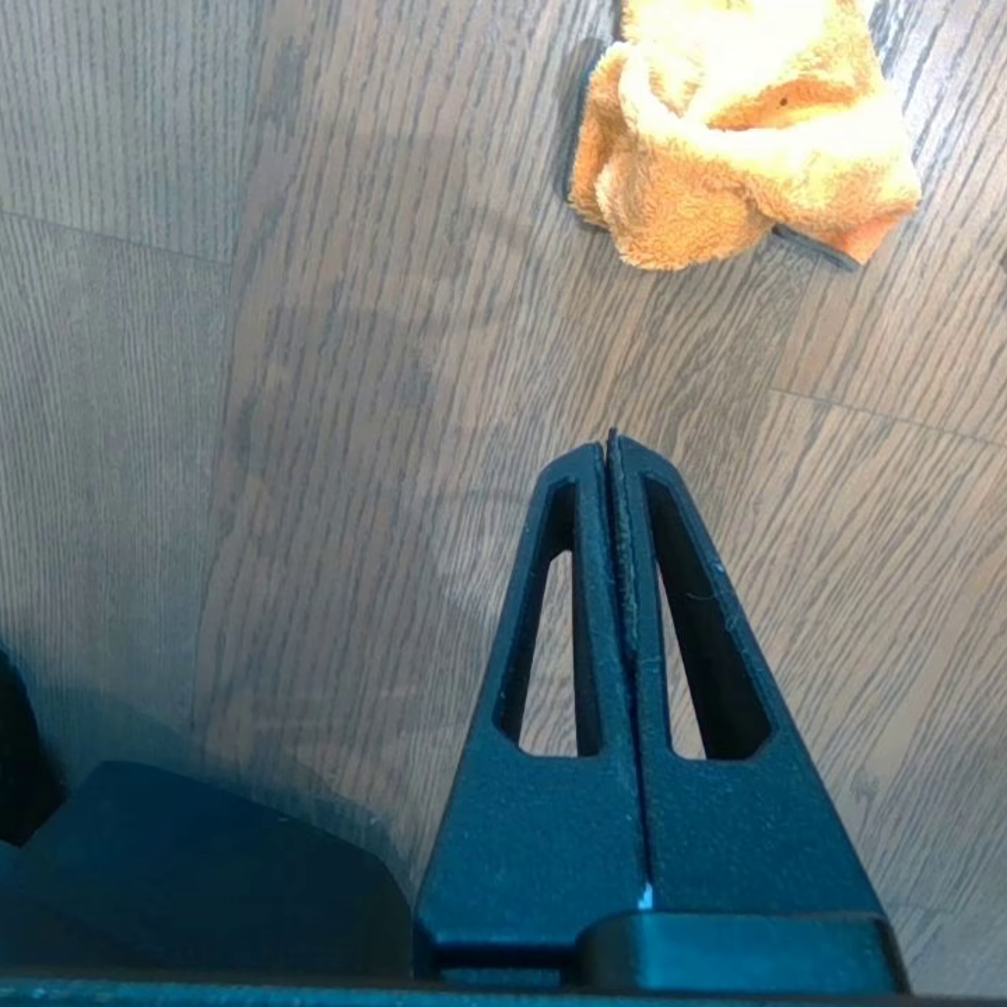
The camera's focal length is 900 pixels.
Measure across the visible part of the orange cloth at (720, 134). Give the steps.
Actual size ≈ 12.9 cm
Edge pixels: (579, 134), (905, 134)
Size in pixels = 905 − 579 = 326 px
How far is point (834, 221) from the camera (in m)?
0.35
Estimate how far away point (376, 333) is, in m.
0.41
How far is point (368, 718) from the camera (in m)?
0.51
